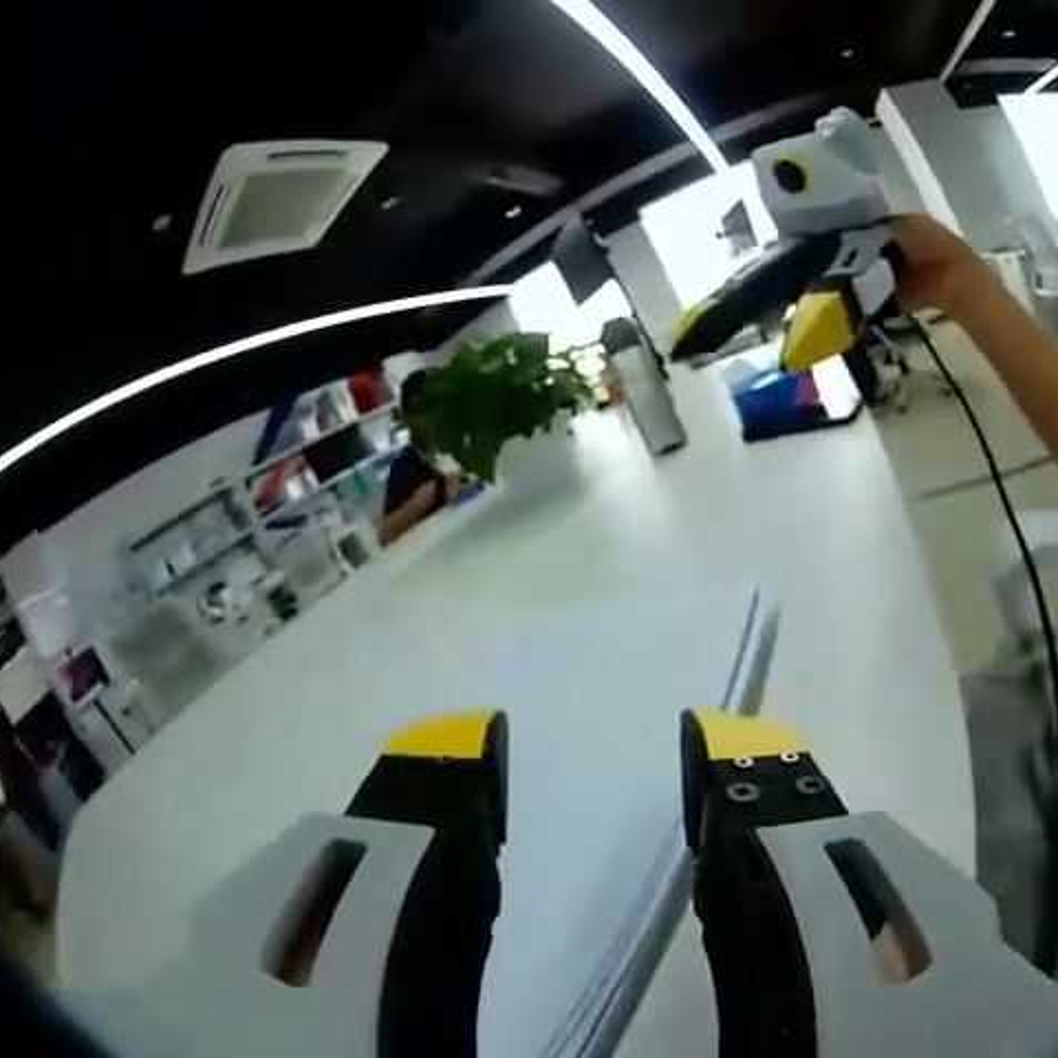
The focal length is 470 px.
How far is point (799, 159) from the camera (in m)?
0.202
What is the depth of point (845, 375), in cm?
68.4
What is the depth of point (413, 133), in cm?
210.9
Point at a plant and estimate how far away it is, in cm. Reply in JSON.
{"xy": [505, 386], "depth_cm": 73.6}
